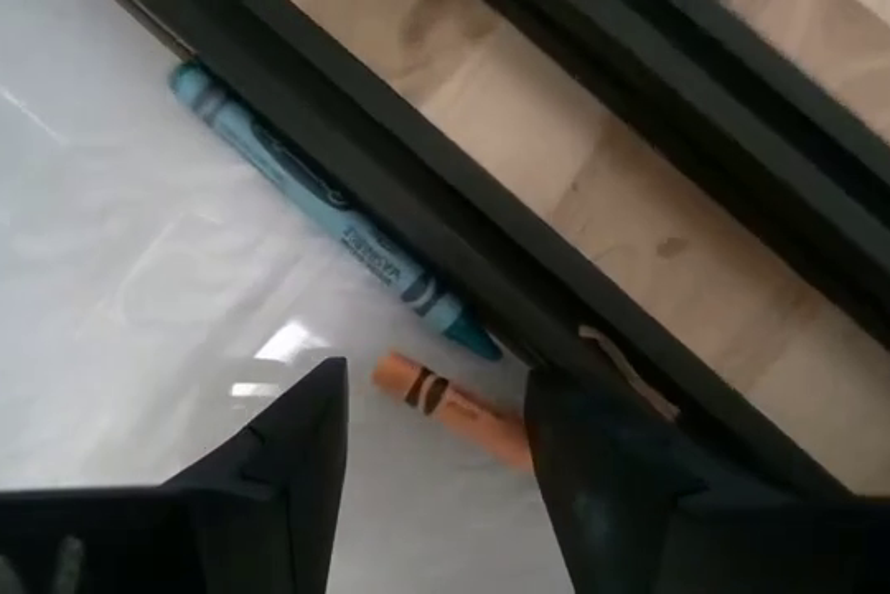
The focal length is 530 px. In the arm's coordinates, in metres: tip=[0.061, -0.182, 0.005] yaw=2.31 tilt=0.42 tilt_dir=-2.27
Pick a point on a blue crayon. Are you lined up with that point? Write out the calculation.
Blue crayon: at (198, 89)
Spot straight below the gripper: (446, 385)
Gap right in the image ≈ -0.054 m
Gap up in the image ≈ 0.064 m
Image right, in the arm's axes = (cos(yaw), sin(yaw)) = (cos(2.31), sin(2.31)) = (-0.674, 0.739)
Image up, in the arm's axes = (-sin(yaw), cos(yaw)) = (-0.739, -0.674)
Move = gap right * image right + gap up * image up = -0.054 * (-0.674, 0.739) + 0.064 * (-0.739, -0.674) = (-0.011, -0.083) m
Goal = tip + move = (0.061, -0.182) + (-0.011, -0.083) = (0.050, -0.265) m
Distance to move = sqrt((-0.011)^2 + (-0.083)^2) = 0.084 m
Lined up (within 0.02 m)? 0.084 >= 0.02, so no
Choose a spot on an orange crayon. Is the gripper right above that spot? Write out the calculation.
Orange crayon: at (429, 393)
Spot straight below the gripper: (446, 385)
Gap right in the image ≈ -0.003 m
Gap up in the image ≈ -0.002 m
Image right, in the arm's axes = (cos(yaw), sin(yaw)) = (cos(2.31), sin(2.31)) = (-0.674, 0.739)
Image up, in the arm's axes = (-sin(yaw), cos(yaw)) = (-0.739, -0.674)
Move = gap right * image right + gap up * image up = -0.003 * (-0.674, 0.739) + (-0.002) * (-0.739, -0.674) = (0.004, -0.001) m
Goal = tip + move = (0.061, -0.182) + (0.004, -0.001) = (0.065, -0.183) m
Distance to move = sqrt(0.004^2 + (-0.001)^2) = 0.004 m
Lined up (within 0.02 m)? 0.004 < 0.02, so yes
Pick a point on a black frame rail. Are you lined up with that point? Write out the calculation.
Black frame rail: at (674, 63)
Spot straight below the gripper: (446, 385)
Gap right in the image ≈ 0.046 m
Gap up in the image ≈ 0.065 m
Image right, in the arm's axes = (cos(yaw), sin(yaw)) = (cos(2.31), sin(2.31)) = (-0.674, 0.739)
Image up, in the arm's axes = (-sin(yaw), cos(yaw)) = (-0.739, -0.674)
Move = gap right * image right + gap up * image up = 0.046 * (-0.674, 0.739) + 0.065 * (-0.739, -0.674) = (-0.079, -0.010) m
Goal = tip + move = (0.061, -0.182) + (-0.079, -0.010) = (-0.018, -0.192) m
Distance to move = sqrt((-0.079)^2 + (-0.010)^2) = 0.080 m
Lined up (within 0.02 m)? 0.080 >= 0.02, so no
